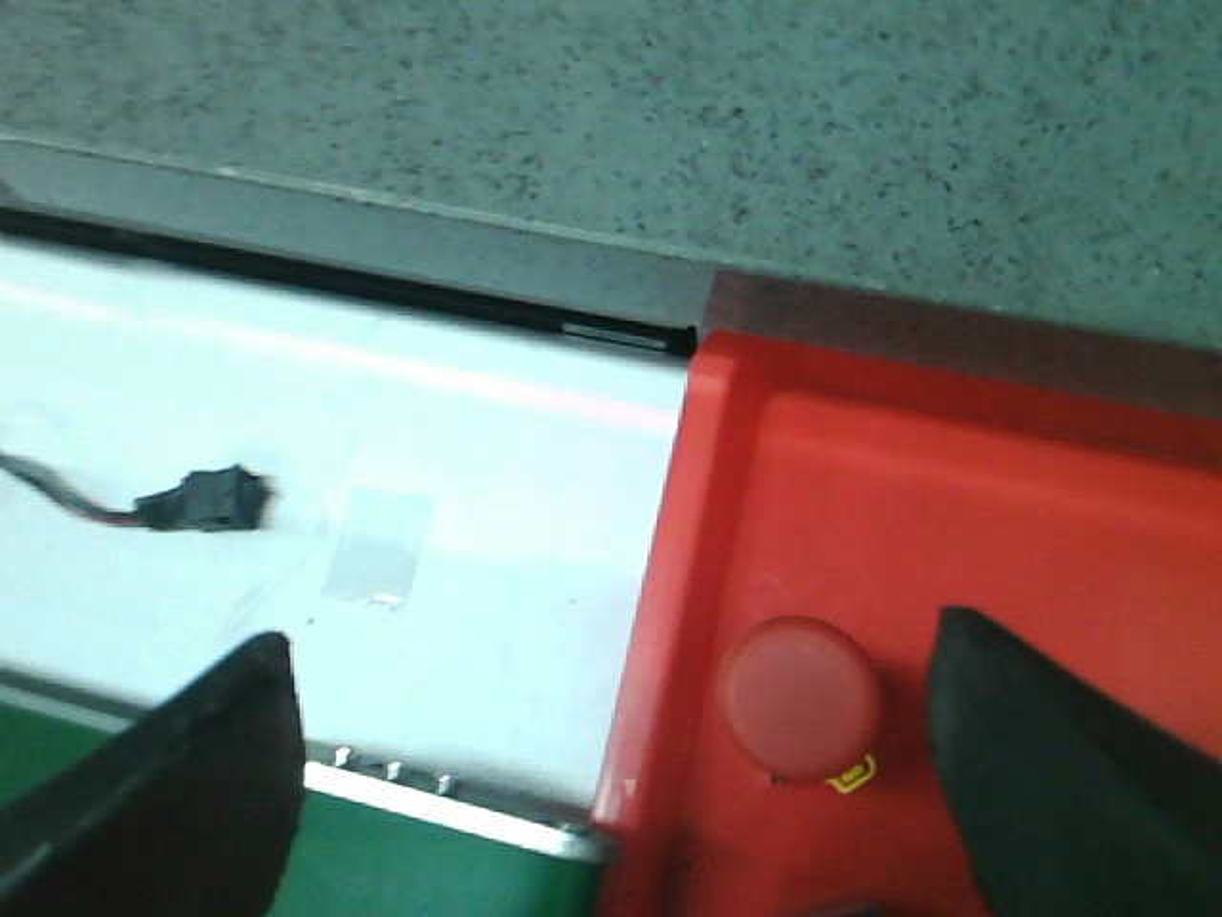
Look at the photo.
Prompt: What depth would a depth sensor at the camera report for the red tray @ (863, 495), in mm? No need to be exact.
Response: 308

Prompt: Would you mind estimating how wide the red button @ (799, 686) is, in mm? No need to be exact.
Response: 36

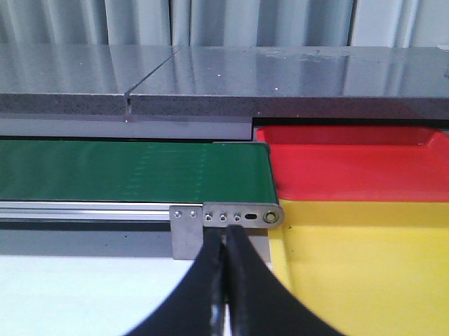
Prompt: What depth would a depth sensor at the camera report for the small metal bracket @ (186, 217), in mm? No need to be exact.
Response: 346

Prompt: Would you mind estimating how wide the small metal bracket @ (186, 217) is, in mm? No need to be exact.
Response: 32

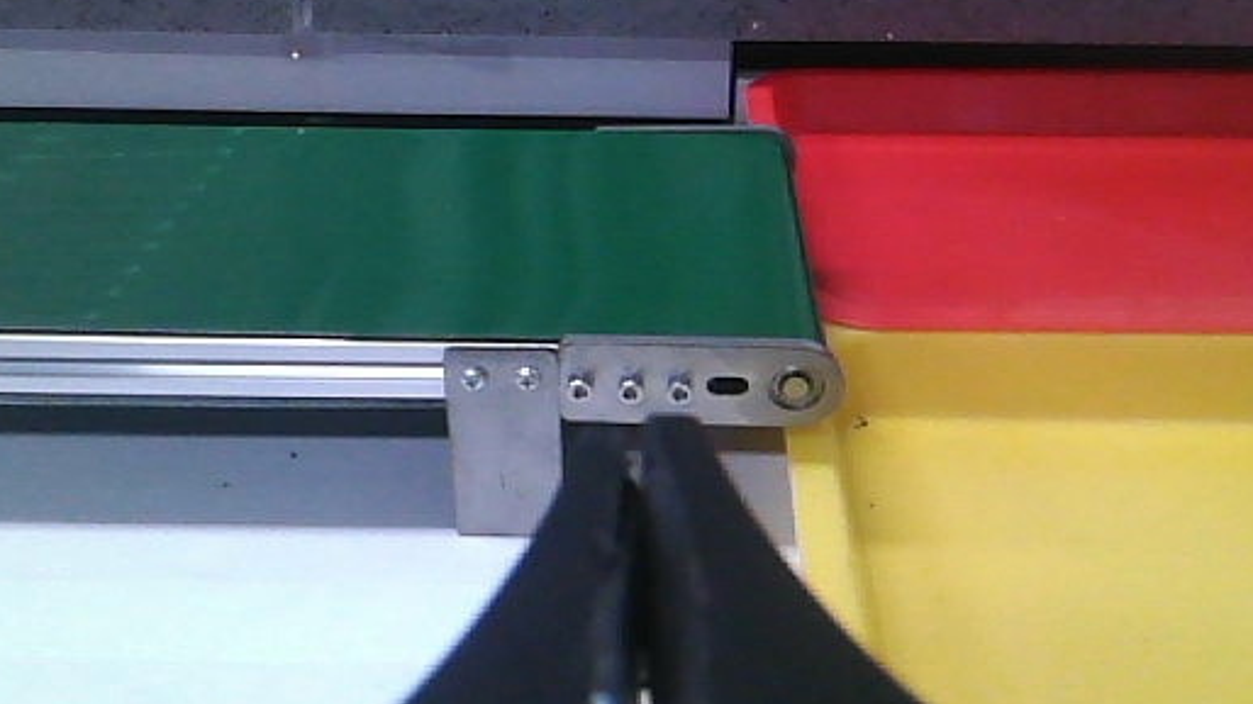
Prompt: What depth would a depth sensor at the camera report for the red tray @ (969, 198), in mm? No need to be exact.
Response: 566

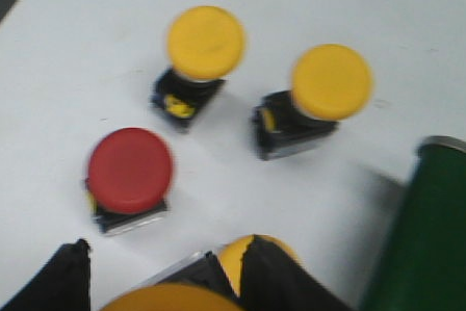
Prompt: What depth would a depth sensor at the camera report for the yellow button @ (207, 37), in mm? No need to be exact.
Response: 236

